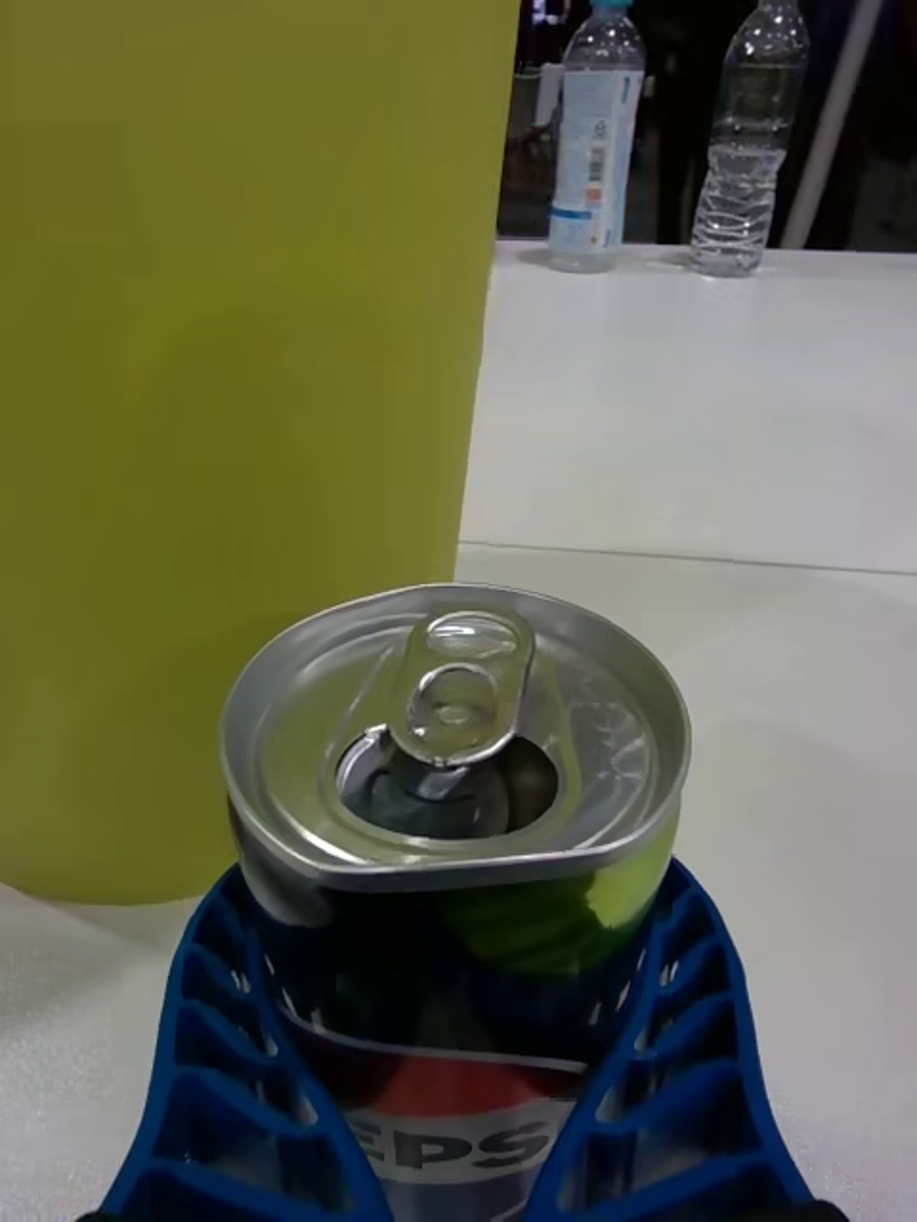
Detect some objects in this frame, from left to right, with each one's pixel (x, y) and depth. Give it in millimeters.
1. clear plastic bottle: [604, 63], 587 mm
2. clear plastic bottle: [767, 58], 577 mm

